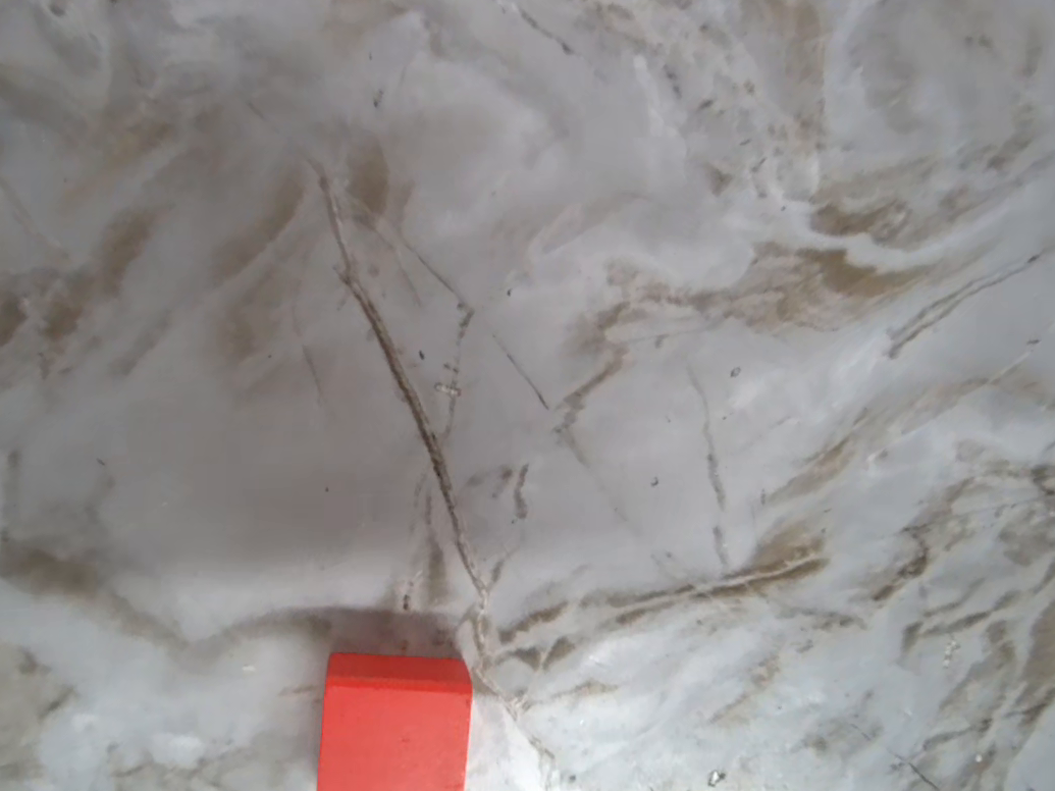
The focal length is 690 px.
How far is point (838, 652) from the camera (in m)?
0.165
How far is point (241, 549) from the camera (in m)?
0.149
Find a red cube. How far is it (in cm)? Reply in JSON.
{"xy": [394, 739], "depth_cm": 14.1}
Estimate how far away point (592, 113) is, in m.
0.147
